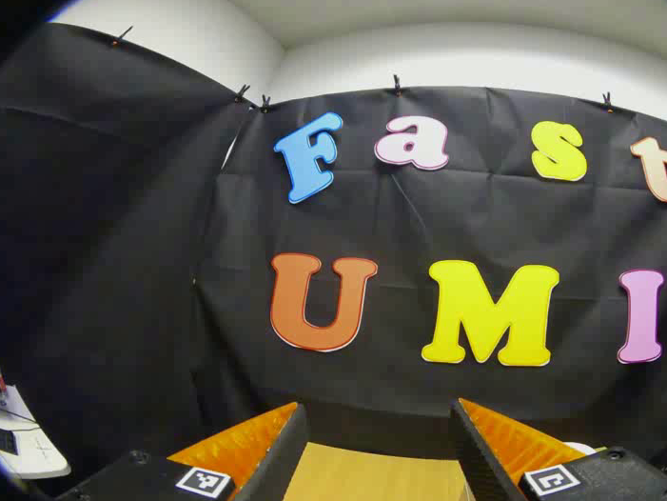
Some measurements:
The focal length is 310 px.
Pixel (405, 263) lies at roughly 73.8 cm from the camera.
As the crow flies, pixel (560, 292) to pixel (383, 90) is 88.0 cm.
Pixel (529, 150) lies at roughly 71.8 cm from the camera.
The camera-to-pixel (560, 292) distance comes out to 61.1 cm.
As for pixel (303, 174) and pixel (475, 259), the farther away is pixel (303, 174).
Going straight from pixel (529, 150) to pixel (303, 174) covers 67.1 cm.
